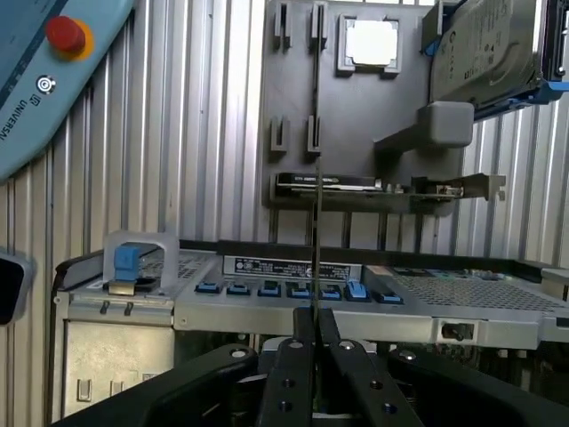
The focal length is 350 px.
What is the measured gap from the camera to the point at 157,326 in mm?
211

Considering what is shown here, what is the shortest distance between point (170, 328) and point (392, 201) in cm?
26.2

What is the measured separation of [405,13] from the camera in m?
0.36

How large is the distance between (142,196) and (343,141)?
21.9 centimetres

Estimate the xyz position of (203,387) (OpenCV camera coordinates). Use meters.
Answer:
(-0.020, 0.043, 0.088)

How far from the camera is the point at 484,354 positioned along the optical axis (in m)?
0.37

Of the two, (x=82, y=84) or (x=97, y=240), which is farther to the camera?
(x=97, y=240)

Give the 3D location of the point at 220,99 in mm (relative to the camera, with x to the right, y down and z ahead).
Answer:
(-66, -124, 366)

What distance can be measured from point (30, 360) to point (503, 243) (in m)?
0.53

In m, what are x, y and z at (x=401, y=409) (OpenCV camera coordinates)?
(0.025, 0.040, 0.073)

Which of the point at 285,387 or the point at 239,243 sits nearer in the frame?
the point at 285,387

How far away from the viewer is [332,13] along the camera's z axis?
35.6 cm

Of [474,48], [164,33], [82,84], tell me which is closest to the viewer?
[474,48]

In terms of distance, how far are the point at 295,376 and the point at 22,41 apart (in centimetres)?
40.0

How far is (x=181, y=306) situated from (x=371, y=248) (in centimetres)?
23.4

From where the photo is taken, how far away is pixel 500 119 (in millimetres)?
379

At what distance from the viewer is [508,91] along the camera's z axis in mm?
244

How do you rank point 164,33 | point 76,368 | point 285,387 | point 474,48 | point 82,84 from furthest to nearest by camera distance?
1. point 164,33
2. point 82,84
3. point 474,48
4. point 76,368
5. point 285,387

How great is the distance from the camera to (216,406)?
95mm

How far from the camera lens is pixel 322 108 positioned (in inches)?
14.26

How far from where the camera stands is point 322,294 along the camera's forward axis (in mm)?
236

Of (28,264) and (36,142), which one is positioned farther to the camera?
(28,264)

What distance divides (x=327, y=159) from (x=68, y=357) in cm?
27.6
